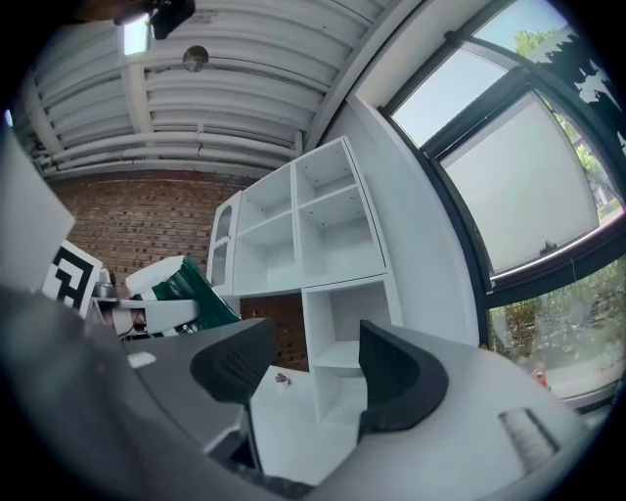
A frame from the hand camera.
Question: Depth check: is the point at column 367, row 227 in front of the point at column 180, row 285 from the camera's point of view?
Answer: No.

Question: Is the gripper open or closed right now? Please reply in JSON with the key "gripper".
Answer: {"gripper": "open"}

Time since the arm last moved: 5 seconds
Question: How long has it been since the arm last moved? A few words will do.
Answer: 5 seconds

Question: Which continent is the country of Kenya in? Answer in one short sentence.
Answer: Kenya is in Africa.

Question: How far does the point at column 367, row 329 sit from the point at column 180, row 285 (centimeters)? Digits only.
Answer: 20.9

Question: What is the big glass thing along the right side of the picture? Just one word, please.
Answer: Window

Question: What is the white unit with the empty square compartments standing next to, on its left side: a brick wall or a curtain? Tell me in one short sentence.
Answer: The white shelving unit is next to a brick wall.

